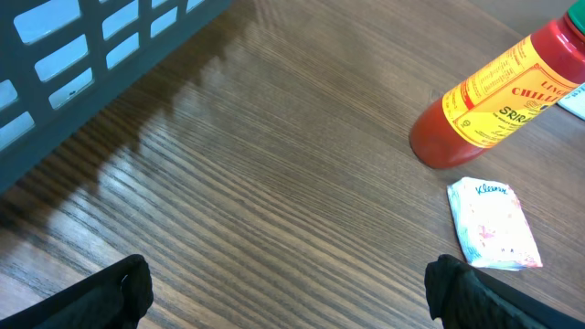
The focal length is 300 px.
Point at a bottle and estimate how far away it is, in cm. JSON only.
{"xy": [535, 73], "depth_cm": 19.1}
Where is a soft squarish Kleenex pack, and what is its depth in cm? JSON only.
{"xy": [496, 240], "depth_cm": 23.3}
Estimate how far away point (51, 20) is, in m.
0.22
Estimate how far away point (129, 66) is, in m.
0.19
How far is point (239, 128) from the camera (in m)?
0.23
